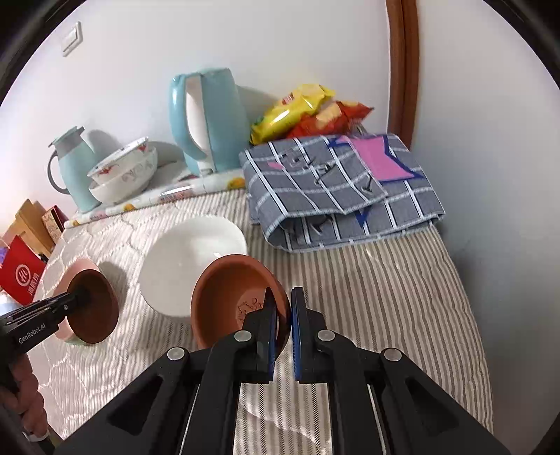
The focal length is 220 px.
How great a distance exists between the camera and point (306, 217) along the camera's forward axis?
269 millimetres

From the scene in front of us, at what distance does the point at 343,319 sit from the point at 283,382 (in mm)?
86

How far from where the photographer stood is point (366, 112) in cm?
31.8

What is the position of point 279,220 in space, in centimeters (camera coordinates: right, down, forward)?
(-0.5, -1.8, 21.6)

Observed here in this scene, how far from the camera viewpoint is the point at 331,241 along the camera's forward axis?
261mm

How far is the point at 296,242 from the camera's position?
263 mm

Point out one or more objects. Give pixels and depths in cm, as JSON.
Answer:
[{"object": "terracotta dish", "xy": [231, 294], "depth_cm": 13.0}]

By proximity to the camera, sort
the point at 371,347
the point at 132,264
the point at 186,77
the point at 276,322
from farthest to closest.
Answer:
the point at 132,264 > the point at 186,77 > the point at 371,347 > the point at 276,322

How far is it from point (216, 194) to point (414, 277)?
33.2 centimetres

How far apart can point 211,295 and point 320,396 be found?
5.35 inches

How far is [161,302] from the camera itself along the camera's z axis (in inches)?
7.12

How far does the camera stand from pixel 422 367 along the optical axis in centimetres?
15.3

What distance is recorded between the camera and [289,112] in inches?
13.84

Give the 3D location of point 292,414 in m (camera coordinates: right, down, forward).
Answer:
(0.007, 0.157, 0.145)

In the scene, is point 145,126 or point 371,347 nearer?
point 371,347

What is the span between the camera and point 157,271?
20.9 cm

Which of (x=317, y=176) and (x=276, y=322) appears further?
(x=317, y=176)

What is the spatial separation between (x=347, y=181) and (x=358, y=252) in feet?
0.332
